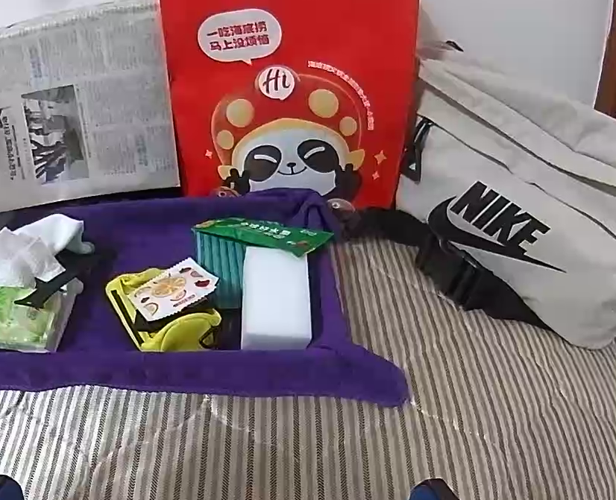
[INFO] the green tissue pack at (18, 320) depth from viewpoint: 314 mm
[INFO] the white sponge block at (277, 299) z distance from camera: 348 mm
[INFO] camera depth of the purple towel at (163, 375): 311 mm
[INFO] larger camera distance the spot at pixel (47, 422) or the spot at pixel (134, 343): the spot at pixel (134, 343)
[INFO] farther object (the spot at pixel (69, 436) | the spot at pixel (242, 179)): the spot at pixel (242, 179)
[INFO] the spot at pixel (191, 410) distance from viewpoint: 309 mm
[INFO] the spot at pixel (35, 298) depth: 330 mm
